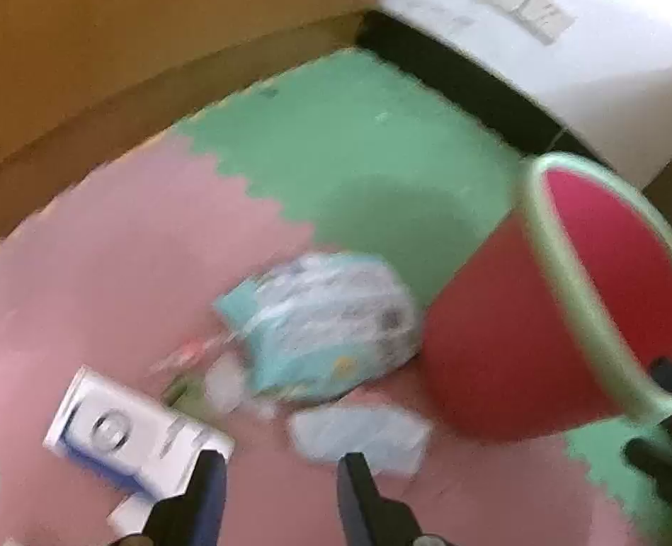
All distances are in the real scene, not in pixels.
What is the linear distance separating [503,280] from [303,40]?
2.003ft

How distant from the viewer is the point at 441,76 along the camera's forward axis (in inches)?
33.34

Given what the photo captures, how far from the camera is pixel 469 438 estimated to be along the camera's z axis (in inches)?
17.02

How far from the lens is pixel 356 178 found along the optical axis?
619mm

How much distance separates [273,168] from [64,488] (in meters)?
0.463

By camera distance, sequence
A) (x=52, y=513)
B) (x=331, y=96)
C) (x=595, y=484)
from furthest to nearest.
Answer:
(x=331, y=96), (x=595, y=484), (x=52, y=513)

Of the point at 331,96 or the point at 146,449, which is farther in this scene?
the point at 331,96

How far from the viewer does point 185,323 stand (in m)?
0.416

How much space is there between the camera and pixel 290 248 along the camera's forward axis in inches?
20.07

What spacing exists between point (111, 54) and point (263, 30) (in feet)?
0.869

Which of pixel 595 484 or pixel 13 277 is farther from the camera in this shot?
pixel 595 484

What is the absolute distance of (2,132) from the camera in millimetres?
306

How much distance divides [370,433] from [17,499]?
32.9cm

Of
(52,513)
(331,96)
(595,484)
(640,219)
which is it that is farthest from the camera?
(331,96)

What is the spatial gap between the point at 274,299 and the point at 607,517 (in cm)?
52.2

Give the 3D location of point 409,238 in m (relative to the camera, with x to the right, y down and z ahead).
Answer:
(0.099, -0.048, 0.581)

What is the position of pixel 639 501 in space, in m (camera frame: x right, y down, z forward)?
(0.476, 0.306, 0.470)

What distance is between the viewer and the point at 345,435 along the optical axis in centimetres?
35.6

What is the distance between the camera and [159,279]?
0.437m

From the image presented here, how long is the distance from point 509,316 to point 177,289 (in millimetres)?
323

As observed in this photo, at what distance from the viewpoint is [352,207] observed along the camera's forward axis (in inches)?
22.87

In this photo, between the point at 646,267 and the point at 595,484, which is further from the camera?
the point at 595,484

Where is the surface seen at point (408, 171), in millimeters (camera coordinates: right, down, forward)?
(114, -161, 667)
